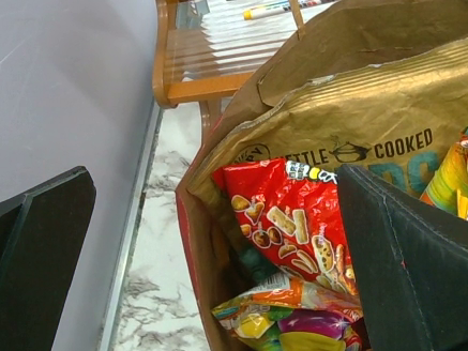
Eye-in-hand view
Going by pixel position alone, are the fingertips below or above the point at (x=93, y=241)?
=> Above
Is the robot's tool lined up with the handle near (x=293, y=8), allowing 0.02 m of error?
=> No
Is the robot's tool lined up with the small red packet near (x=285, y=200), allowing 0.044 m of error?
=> No
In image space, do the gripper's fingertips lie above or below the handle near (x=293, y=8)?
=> Below
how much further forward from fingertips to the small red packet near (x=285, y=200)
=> 4.3 cm
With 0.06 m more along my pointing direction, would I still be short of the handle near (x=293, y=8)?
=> Yes
